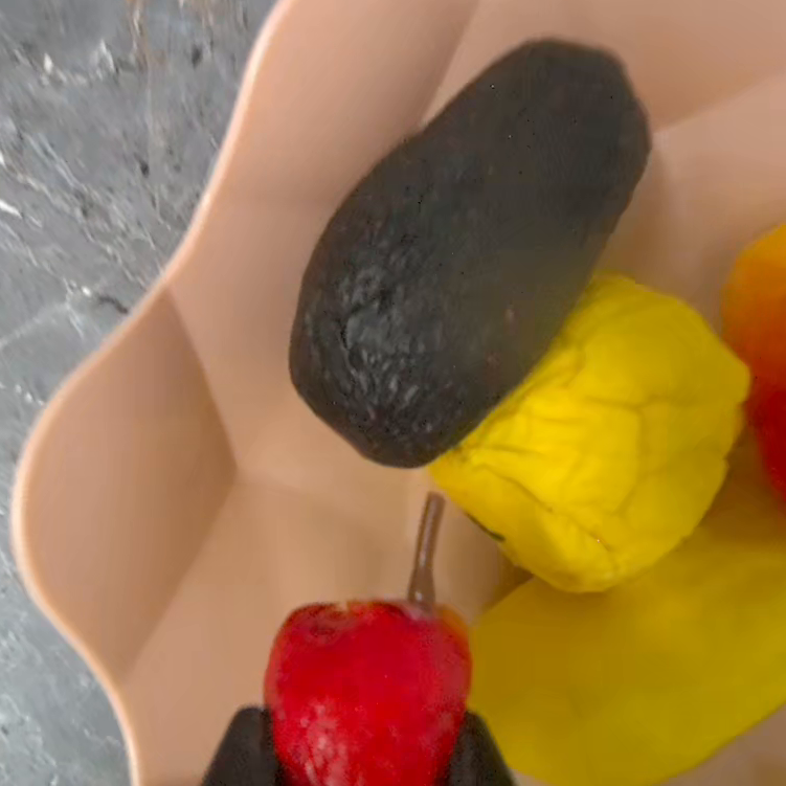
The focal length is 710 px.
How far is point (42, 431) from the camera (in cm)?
11.7
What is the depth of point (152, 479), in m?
0.14
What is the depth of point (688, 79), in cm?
16.8
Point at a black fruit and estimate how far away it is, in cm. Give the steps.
Location: (452, 261)
Edges: (320, 418), (624, 71)
Size in the image = √((624 - 320)² + (418 - 71)²) = 461 px
True size ≈ 8.8 cm
Depth = focal length × true size / size in the image = 710 × 8.8 / 461 = 13.6 cm
